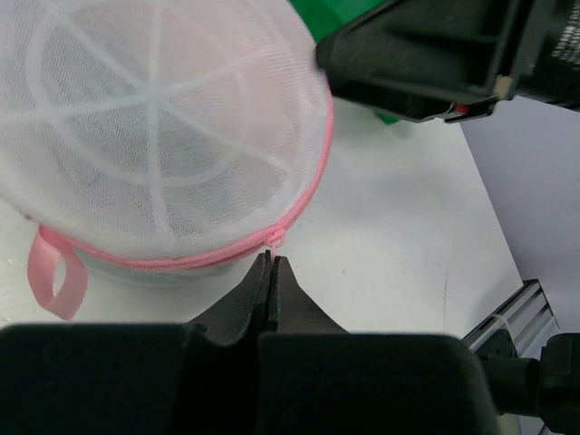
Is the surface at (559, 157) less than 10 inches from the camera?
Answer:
no
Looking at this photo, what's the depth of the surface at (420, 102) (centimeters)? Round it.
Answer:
23 centimeters
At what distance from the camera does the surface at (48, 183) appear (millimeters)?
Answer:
128 millimeters
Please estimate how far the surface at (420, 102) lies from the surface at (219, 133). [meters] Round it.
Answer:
0.14 meters
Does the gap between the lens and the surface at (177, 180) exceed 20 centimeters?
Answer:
no
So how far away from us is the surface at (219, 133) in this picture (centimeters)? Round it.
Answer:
15 centimeters
